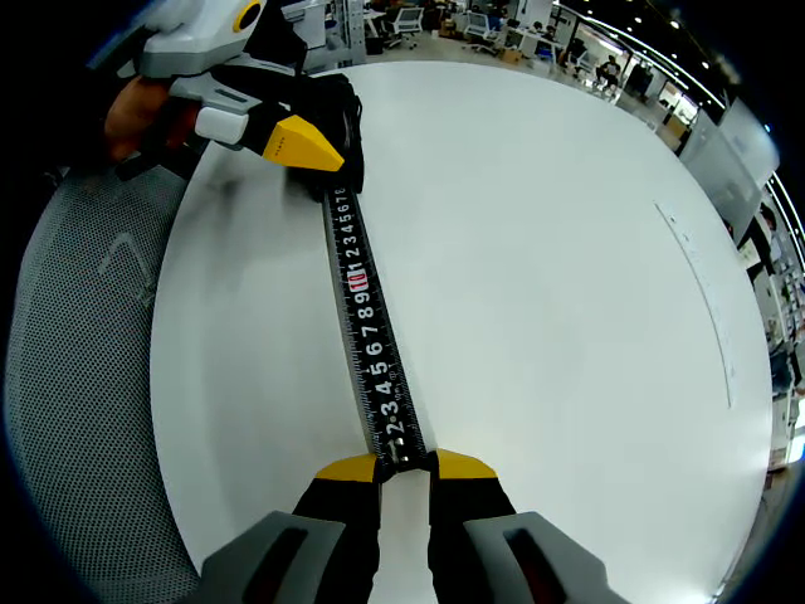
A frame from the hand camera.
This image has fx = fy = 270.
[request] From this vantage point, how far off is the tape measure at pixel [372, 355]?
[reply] Around 12.1 cm.
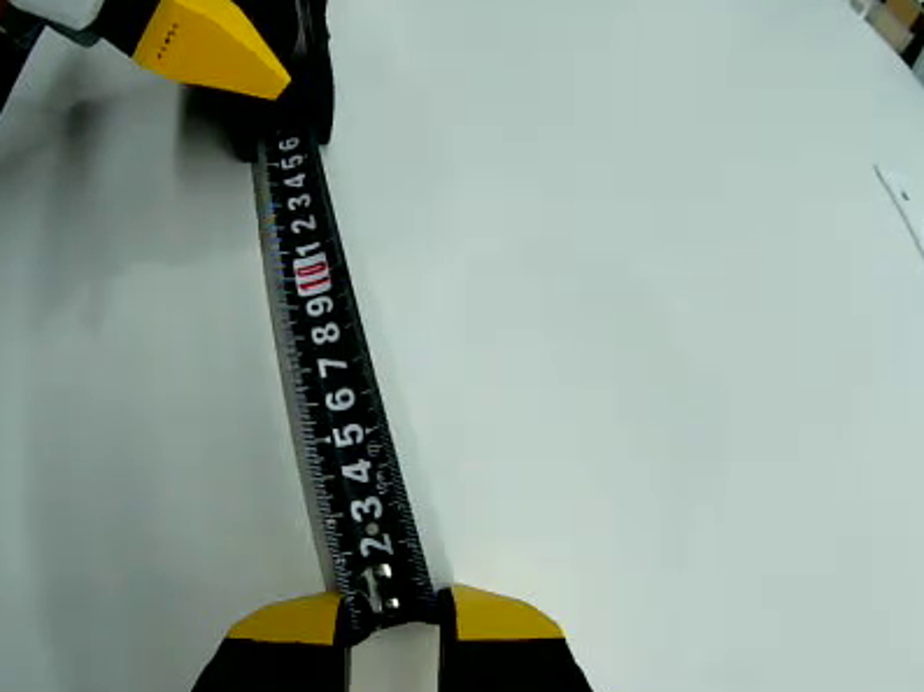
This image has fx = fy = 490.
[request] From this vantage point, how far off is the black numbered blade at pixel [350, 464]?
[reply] Around 11.8 cm.
